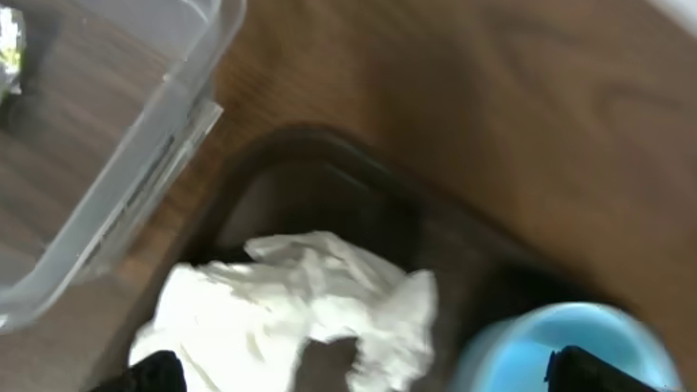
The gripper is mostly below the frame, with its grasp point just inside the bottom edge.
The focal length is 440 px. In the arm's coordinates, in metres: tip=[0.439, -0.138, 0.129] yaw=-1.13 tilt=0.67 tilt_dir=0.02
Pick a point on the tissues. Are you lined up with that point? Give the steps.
Tissues: pixel (288, 319)
Where the gripper would land if it went straight down: (293, 332)
Offset right in the picture ~ -0.002 m
Offset up in the picture ~ 0.005 m
Picture right, in the arm's axes = (cos(yaw), sin(yaw)) = (cos(-1.13), sin(-1.13)) = (0.427, -0.904)
Picture up, in the arm's axes = (-sin(yaw), cos(yaw)) = (0.904, 0.427)
Move = offset right * picture right + offset up * picture up = -0.002 * (0.427, -0.904) + 0.005 * (0.904, 0.427) = (0.004, 0.004) m
Goal = tip + move = (0.439, -0.138) + (0.004, 0.004) = (0.443, -0.134) m
Distance to move = sqrt(0.004**2 + 0.004**2) = 0.006 m
Lined up (within 0.02 m)? 0.006 < 0.02, so yes
